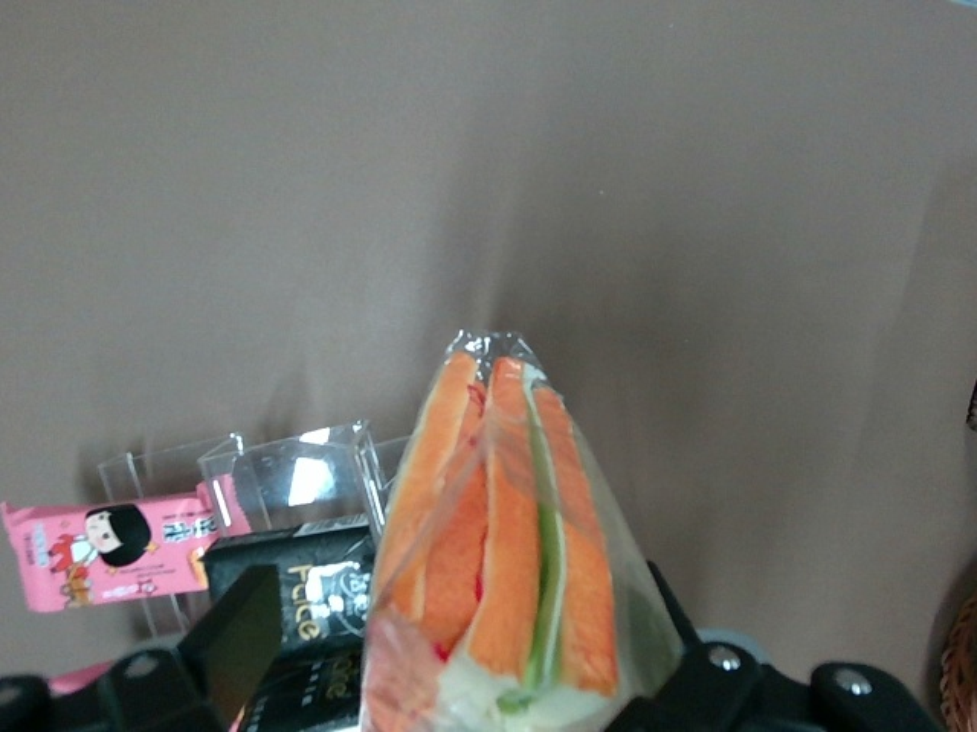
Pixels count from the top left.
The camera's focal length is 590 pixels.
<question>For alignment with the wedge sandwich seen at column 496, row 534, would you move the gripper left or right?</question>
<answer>right</answer>
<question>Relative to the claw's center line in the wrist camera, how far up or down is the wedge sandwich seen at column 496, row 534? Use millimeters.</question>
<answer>up 20 mm</answer>
